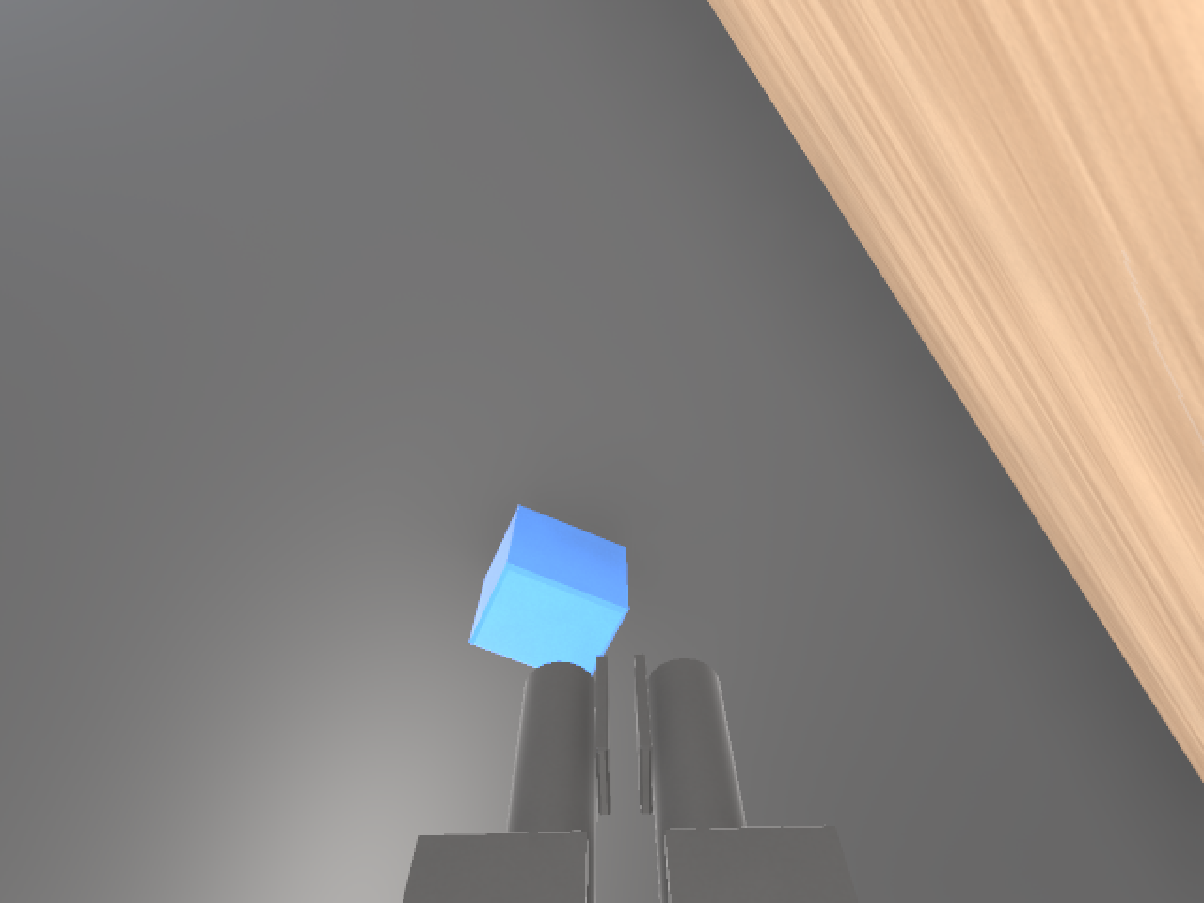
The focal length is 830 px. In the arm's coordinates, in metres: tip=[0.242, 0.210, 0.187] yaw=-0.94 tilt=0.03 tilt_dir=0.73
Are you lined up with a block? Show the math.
Block: pixel (552, 593)
Going straight down, the gripper lands at: (616, 470)
Offset right in the picture ≈ -0.018 m
Offset up in the picture ≈ -0.019 m
Picture right, in the arm's axes = (cos(yaw), sin(yaw)) = (cos(-0.94), sin(-0.94)) = (0.590, -0.808)
Picture up, in the arm's axes = (-sin(yaw), cos(yaw)) = (0.808, 0.590)
Move = offset right × picture right + offset up × picture up = -0.018 × (0.590, -0.808) + (-0.019) × (0.808, 0.590) = (-0.026, 0.003) m
Goal = tip + move = (0.242, 0.210) + (-0.026, 0.003) = (0.216, 0.213) m
Length of the move = √((-0.026)² + 0.003²) = 0.026 m
Lined up (within 0.02 m)? 0.026 ≥ 0.02, so no
